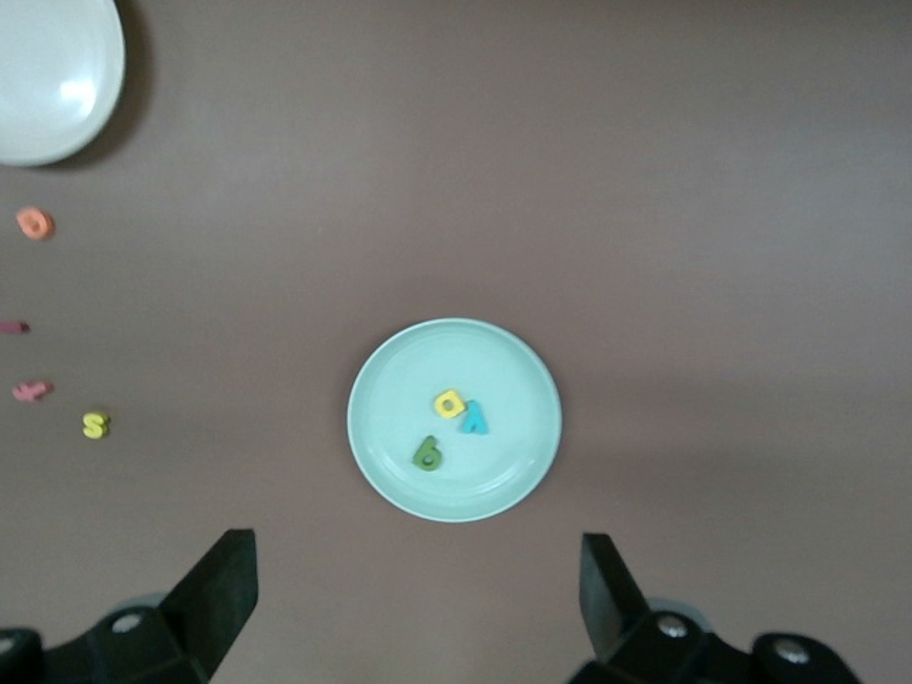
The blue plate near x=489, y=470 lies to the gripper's right.
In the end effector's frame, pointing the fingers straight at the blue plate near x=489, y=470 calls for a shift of 44 millimetres right and 108 millimetres down.
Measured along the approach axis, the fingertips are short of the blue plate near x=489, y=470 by 367 millimetres.
